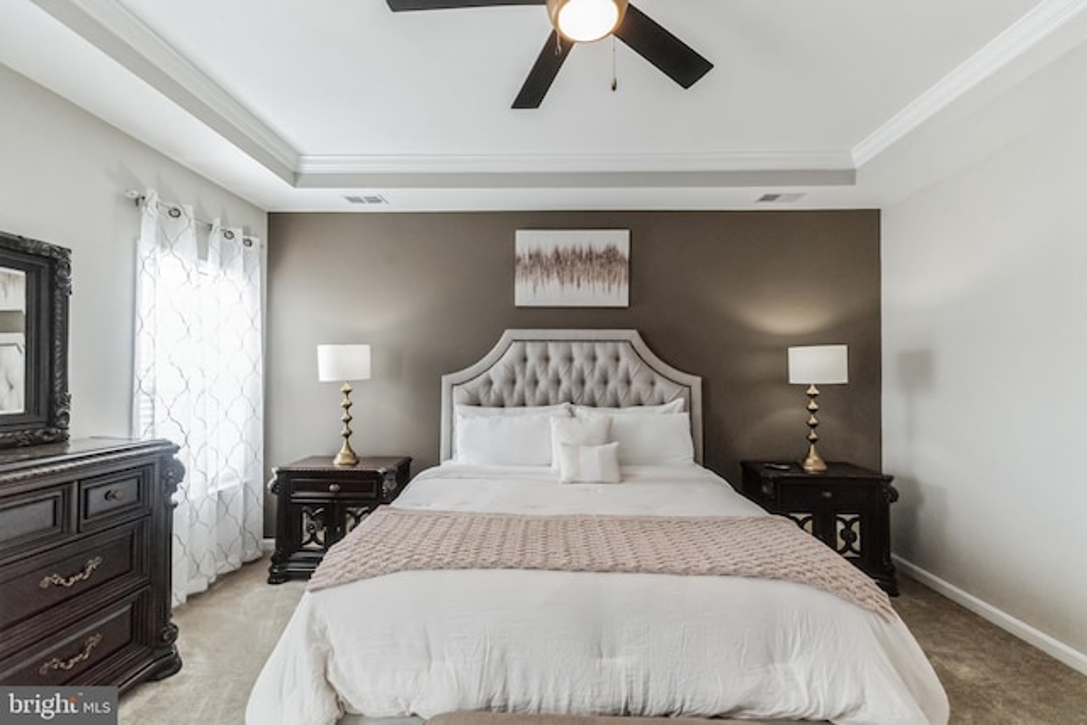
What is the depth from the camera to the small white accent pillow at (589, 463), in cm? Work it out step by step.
Edges: (559, 465), (619, 464)
Actual span across the view ≈ 34.6 cm
Span in pixels = √((619 − 559)² + (465 − 464)²) = 60 px
Focal length ≈ 520 px
Depth = focal length × actual span ÷ span in pixels = 520 × 34.6 ÷ 60 = 299.9 cm
